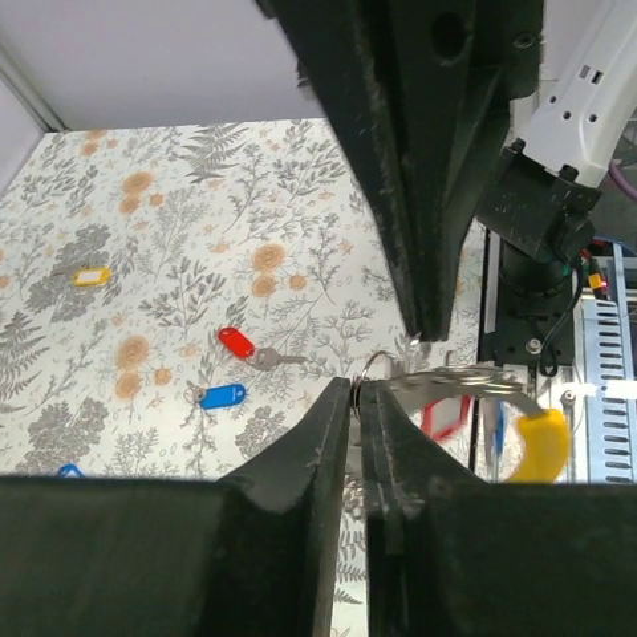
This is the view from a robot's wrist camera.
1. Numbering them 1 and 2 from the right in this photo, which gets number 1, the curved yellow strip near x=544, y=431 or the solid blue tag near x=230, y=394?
the curved yellow strip
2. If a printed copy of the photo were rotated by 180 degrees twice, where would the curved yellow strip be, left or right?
right
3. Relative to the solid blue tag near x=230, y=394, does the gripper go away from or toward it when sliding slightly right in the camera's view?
away from
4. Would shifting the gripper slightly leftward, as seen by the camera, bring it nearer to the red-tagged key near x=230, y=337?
yes
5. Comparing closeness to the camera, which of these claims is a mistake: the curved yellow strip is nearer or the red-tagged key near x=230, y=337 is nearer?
the red-tagged key is nearer
